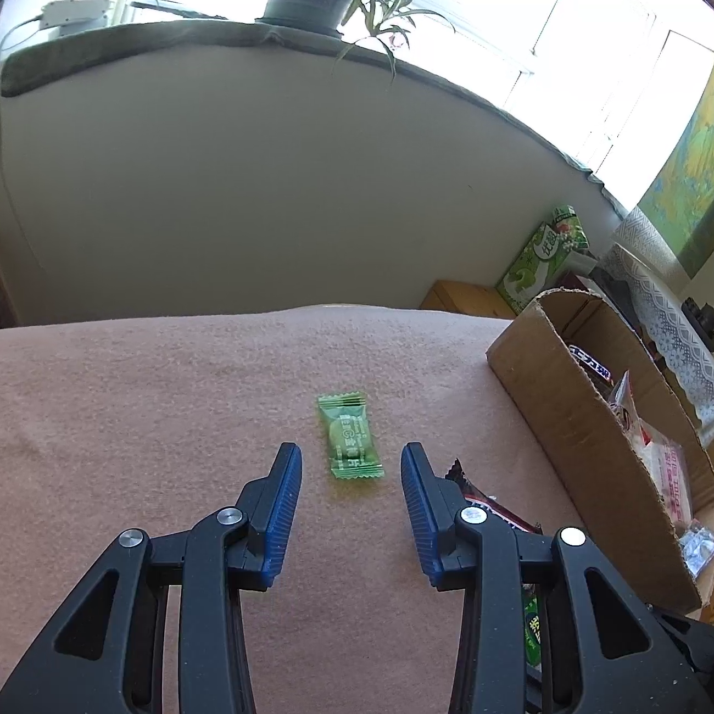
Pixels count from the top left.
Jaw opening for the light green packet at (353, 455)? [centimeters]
Approximately 2.1 cm.
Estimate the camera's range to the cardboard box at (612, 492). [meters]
Approximately 0.145 m.
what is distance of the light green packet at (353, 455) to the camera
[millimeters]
Roughly 154 mm from the viewpoint.
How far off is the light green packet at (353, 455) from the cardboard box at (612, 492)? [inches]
About 6.2 in apart.
